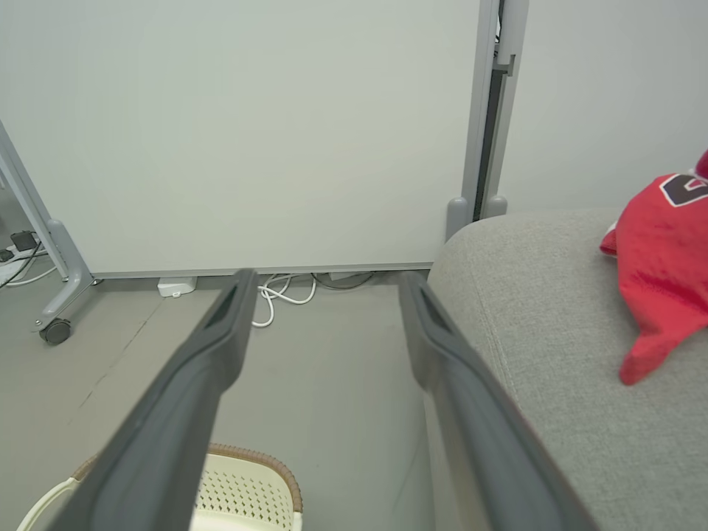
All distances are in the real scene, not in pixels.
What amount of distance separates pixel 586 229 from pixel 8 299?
55.18 inches

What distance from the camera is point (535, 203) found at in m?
0.76

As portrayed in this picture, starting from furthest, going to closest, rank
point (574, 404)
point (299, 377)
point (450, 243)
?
1. point (299, 377)
2. point (450, 243)
3. point (574, 404)

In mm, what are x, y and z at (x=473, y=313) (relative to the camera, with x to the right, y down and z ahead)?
(113, 46, 354)

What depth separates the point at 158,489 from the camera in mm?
53

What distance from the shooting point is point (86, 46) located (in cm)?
60.9

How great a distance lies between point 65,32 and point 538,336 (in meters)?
0.88

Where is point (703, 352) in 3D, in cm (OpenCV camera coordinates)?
(23.8, 5.9, 24.9)

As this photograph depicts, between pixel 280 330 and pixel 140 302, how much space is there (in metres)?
0.42

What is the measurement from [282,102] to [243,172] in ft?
0.56

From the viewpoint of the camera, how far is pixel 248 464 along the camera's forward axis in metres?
0.42

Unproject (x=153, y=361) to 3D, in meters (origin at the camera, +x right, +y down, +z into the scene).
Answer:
(-0.436, 0.209, 0.754)

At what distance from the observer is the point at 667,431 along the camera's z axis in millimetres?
213

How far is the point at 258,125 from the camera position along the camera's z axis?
68.7 centimetres

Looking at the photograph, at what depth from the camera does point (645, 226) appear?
291 millimetres

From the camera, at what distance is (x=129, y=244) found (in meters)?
0.86

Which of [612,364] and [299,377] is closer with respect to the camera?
[612,364]

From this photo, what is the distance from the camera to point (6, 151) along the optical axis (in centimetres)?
73.1

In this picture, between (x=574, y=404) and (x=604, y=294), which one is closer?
(x=574, y=404)

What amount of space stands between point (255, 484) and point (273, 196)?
541mm

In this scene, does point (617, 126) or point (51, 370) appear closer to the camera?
point (617, 126)

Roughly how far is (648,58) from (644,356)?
61.1 centimetres

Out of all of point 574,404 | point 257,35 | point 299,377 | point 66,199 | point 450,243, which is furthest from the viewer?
point 66,199
